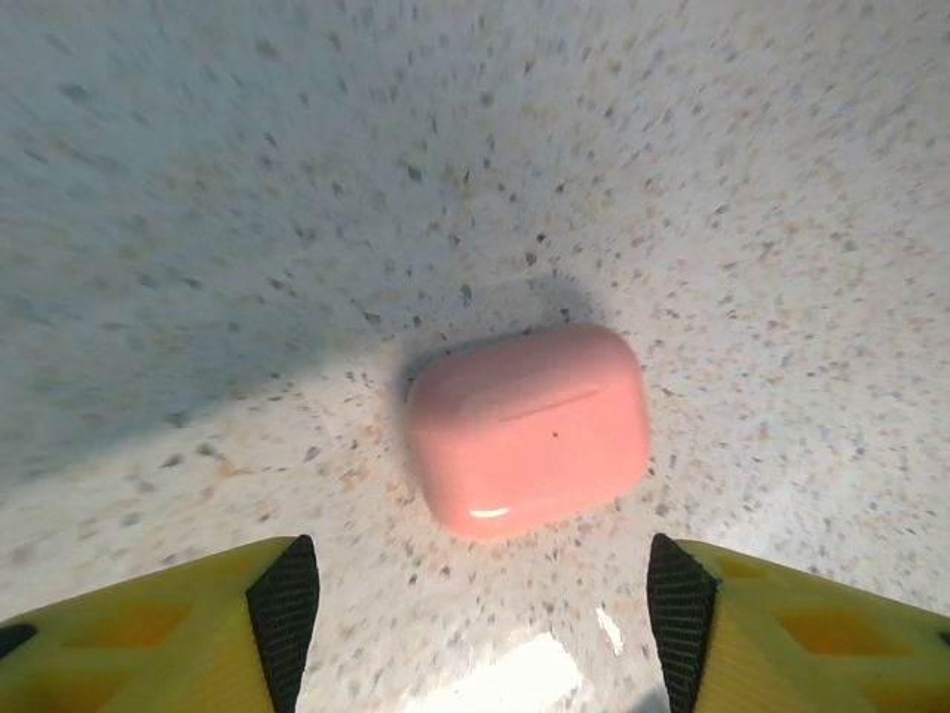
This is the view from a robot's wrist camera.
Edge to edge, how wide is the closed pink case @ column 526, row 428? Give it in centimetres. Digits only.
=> 5.9
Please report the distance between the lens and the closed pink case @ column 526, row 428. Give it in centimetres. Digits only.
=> 12.9
